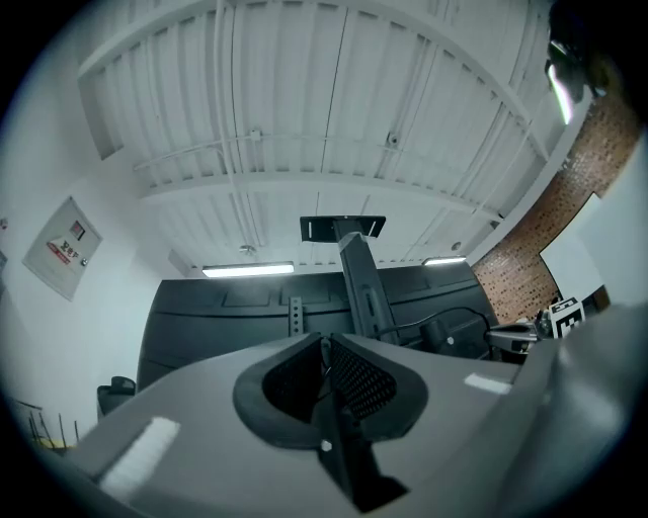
Looking at this photo, what's the depth of the spot at pixel (371, 222) in m? Return JSON.
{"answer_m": 0.440}

Is the spot at pixel (454, 311) or the spot at pixel (181, 217) the nearer one? Return JSON.
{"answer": "spot at pixel (454, 311)"}

Estimate the camera's range to the spot at pixel (243, 330). (Unit: m) Return JSON.
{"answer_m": 0.309}

